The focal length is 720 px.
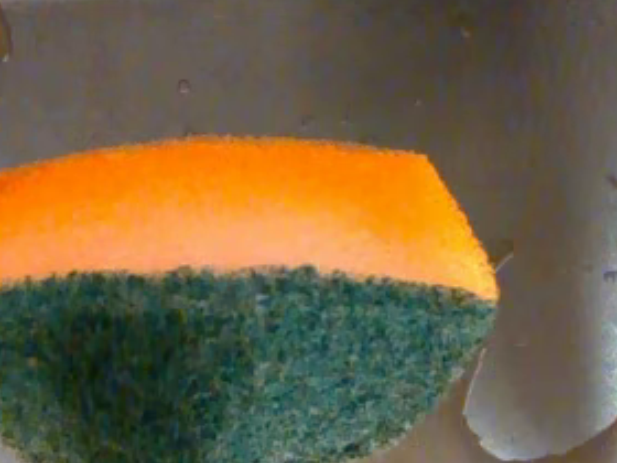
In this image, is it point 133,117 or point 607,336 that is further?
point 607,336

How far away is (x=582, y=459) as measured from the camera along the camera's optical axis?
24.5 centimetres

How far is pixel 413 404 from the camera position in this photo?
80mm

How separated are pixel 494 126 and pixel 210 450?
0.523ft

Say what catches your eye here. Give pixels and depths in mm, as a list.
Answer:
- sponge [203, 305]: 66 mm

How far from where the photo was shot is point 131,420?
0.229ft

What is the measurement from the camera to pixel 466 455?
234 millimetres

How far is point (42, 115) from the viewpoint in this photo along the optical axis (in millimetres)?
179

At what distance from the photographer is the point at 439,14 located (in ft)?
0.653

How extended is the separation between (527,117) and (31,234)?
0.564 feet

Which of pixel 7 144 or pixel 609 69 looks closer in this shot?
pixel 7 144

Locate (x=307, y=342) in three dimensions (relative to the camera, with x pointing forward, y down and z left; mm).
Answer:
(71, 11, 0)

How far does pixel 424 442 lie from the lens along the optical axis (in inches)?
9.02

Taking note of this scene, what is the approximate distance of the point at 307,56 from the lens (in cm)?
19.3

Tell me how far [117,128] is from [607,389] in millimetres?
174

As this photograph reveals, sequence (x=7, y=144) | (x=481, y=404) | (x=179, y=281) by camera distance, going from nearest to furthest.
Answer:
(x=179, y=281)
(x=7, y=144)
(x=481, y=404)

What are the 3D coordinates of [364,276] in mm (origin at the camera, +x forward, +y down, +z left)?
(70, 4, -5)
